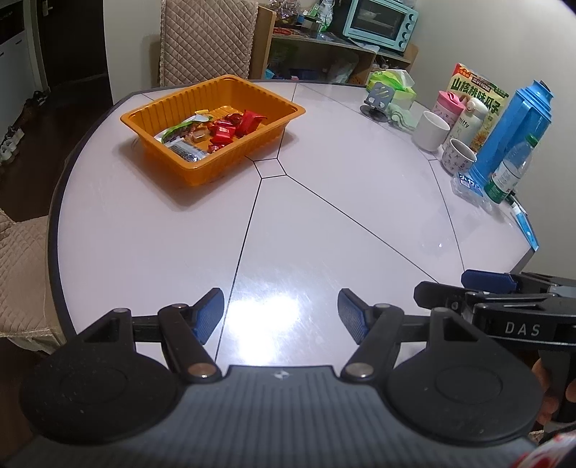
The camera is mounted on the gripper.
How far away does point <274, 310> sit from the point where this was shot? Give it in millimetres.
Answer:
309 millimetres
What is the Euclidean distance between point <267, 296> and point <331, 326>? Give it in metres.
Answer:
0.087 metres
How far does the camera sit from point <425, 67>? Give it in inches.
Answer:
45.9 inches
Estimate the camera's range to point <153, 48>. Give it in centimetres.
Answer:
106.6 centimetres
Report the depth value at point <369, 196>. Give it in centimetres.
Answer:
46.3 centimetres
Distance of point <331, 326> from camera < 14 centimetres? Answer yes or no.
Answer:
no
